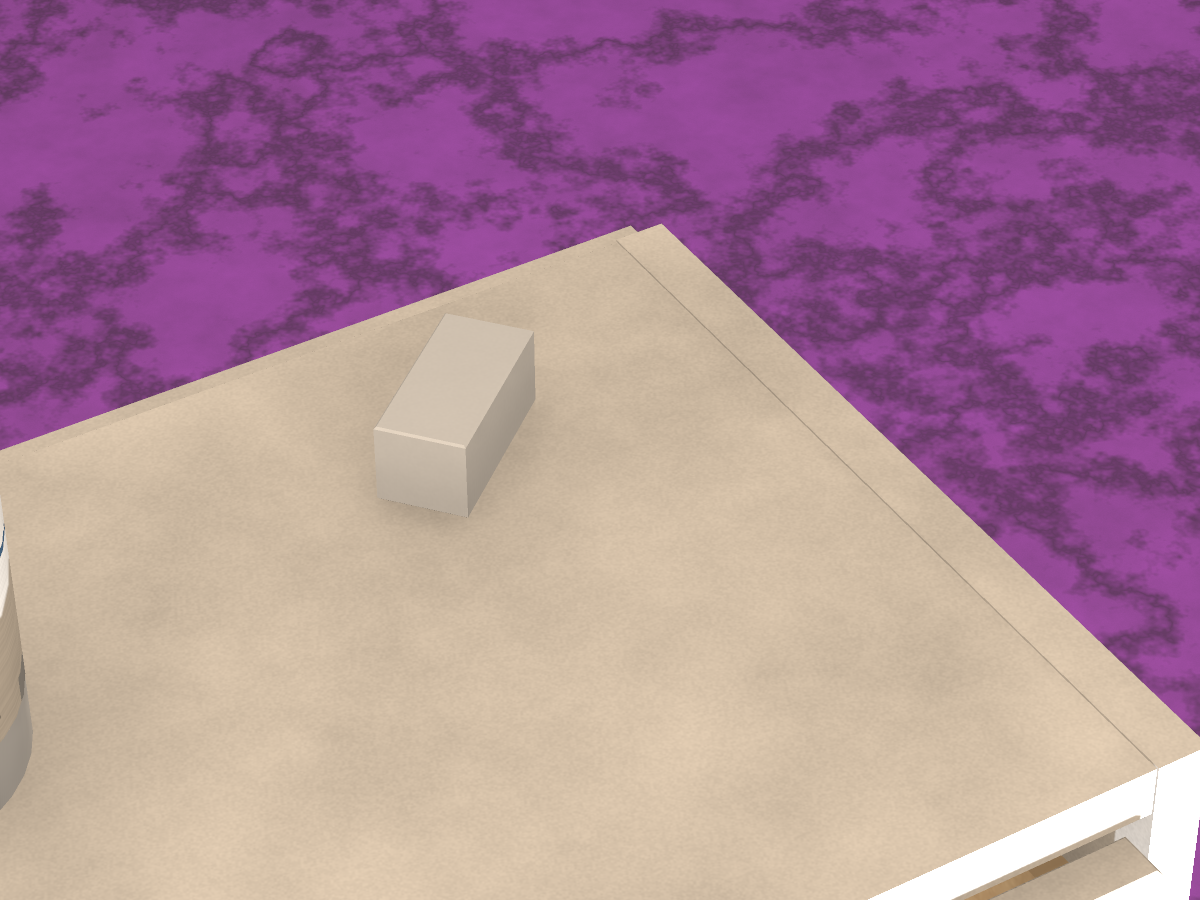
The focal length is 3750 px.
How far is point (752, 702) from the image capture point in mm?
720

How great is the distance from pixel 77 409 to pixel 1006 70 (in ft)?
2.78

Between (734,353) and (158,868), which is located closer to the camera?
(158,868)

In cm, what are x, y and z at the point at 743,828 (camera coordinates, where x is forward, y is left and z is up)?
(69.4, -2.7, -7.0)

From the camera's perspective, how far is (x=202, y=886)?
0.68 metres

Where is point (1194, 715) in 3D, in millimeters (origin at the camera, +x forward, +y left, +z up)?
(2502, -396, -177)

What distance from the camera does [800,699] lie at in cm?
72.1

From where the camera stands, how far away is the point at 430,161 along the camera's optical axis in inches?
118.47

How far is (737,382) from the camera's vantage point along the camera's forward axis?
0.80m

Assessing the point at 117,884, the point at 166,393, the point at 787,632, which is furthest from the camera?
the point at 166,393

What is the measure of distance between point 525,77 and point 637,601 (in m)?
2.38

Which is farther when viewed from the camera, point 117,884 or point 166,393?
point 166,393

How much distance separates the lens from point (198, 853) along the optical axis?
27.16 inches

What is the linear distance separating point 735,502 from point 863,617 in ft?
0.14

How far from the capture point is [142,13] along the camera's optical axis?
3182 mm

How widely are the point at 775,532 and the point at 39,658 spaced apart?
0.15 m

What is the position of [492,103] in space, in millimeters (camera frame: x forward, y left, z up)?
(3073, 88, 284)

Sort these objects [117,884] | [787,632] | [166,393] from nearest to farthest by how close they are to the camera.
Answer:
1. [117,884]
2. [787,632]
3. [166,393]

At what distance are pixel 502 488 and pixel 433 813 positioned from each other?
9.5 centimetres

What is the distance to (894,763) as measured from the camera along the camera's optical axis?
2.319 ft

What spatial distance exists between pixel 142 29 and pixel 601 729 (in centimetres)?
251.2

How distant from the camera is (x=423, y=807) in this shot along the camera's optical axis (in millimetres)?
699

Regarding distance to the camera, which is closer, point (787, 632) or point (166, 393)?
point (787, 632)
